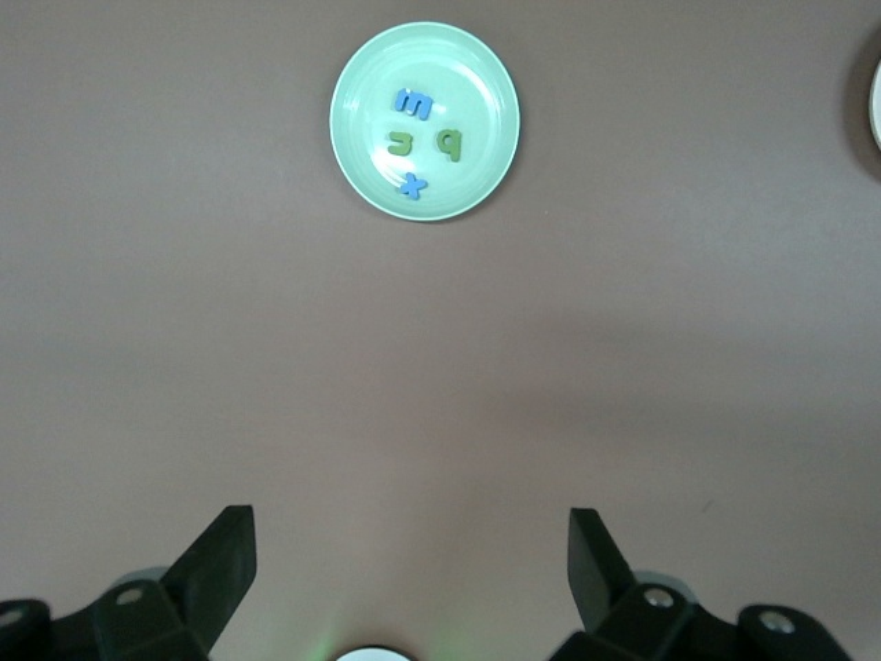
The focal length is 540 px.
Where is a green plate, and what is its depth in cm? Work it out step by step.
Pixel: (482, 90)
Edges: (355, 53), (494, 191)
Apparent size = √((494 − 355)² + (191 − 53)²) = 196 px
Real size ≈ 20.2 cm
Distance from the camera = focal length × real size ÷ apparent size = 540 × 20.2 ÷ 196 = 55.7 cm
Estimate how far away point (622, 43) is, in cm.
56.3
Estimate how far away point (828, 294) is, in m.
0.605
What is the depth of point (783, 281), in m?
0.604
